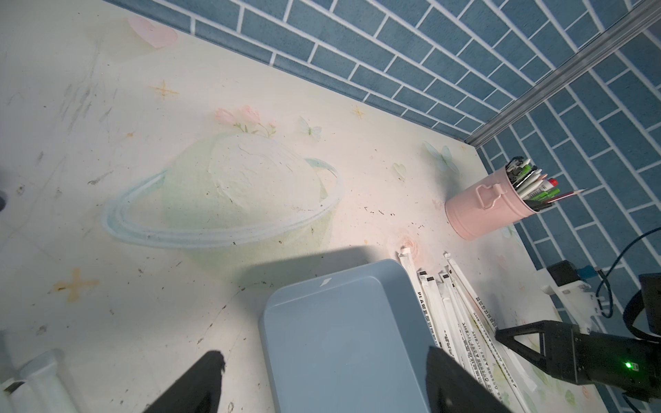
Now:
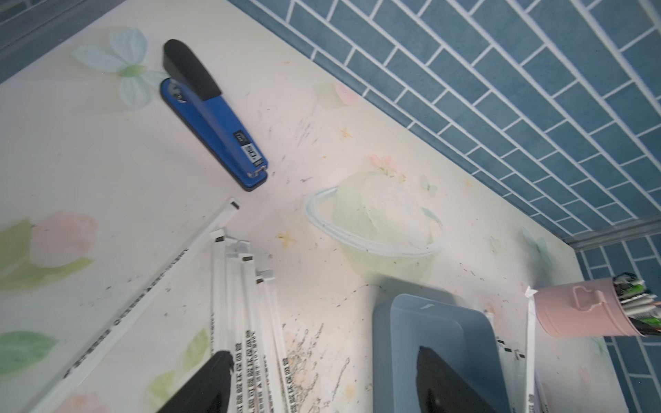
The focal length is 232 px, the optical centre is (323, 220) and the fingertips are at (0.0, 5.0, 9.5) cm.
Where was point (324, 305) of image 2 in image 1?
[173, 352]
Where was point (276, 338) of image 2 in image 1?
out of view
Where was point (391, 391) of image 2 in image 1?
out of view
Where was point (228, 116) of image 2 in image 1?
out of view
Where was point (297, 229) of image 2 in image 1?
[97, 260]
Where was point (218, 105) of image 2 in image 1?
out of view
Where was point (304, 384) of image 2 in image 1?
out of view
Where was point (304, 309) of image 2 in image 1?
[135, 379]
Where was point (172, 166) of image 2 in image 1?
out of view
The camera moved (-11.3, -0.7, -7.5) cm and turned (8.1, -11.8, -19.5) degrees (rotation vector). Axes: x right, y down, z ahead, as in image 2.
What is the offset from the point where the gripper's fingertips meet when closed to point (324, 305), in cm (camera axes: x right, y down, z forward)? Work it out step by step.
Match in image 1: (173, 352)
Lens distortion: small
Without the rotation = (173, 352) rotated by (-8.1, 11.8, 19.5) degrees = (188, 330)
Disparity in x = 188 - 324 = -136 px
Pixels from centre = 188 - 323 = -135 px
Depth = (focal length × move right - pixels from centre × move ahead) / disparity = (232 × (-11.3) - (-135) × (-7.5)) / (-136) = (-2621.6 - 1012.5) / (-136) = -3634.1 / (-136) = 26.7 cm
Right of the camera ≈ 0.1 cm
Down from the camera ≈ 9.1 cm
From the fingertips = (right, down, depth) - fingertips = (0.1, 9.1, 26.7) - (0.0, 5.0, 9.5) = (0.1, 4.1, 17.2) cm
If I closed now, would that point be between the fingertips? no
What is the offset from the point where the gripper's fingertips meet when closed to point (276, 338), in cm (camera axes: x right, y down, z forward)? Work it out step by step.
Match in image 1: out of view, so can't triangulate
Depth by eye ≈ 23.0 cm
Right of the camera ≈ -4.6 cm
Down from the camera ≈ 10.9 cm
From the fingertips = (right, down, depth) - fingertips = (-4.6, 10.9, 23.0) - (0.0, 5.0, 9.5) = (-4.6, 5.9, 13.5) cm
If I closed now, would that point be between the fingertips? no
